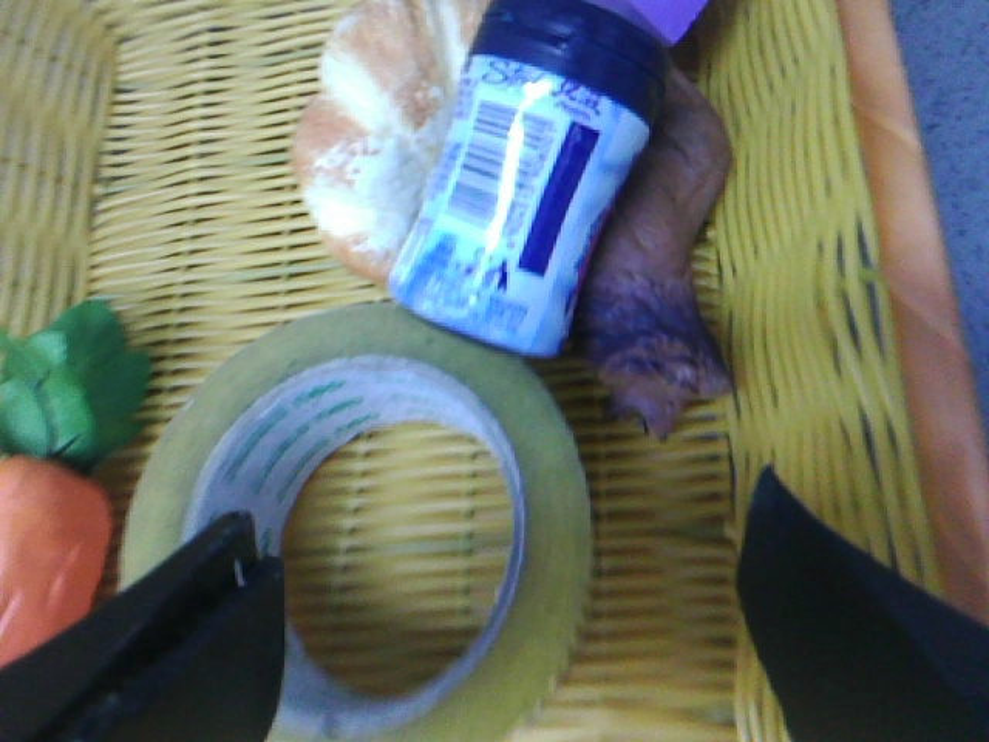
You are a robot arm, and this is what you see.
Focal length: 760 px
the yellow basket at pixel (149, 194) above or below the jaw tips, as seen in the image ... above
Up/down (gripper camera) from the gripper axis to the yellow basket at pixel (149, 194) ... up
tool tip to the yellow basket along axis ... 182 millimeters
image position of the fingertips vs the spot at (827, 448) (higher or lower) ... lower
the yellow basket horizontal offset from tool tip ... left 128 millimeters
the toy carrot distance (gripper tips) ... 162 millimeters
